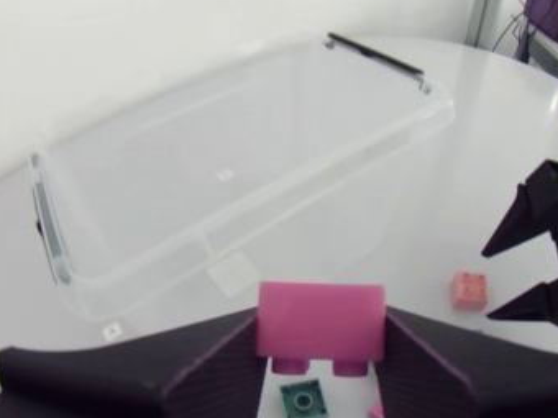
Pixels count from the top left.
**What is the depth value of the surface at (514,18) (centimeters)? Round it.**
Roughly 109cm.

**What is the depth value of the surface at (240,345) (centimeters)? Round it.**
Roughly 8cm.

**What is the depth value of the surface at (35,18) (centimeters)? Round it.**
Roughly 40cm.

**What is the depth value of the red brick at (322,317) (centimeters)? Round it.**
Roughly 9cm.

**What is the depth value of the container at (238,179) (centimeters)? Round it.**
Roughly 40cm.

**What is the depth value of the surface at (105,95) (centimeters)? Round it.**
Roughly 56cm.

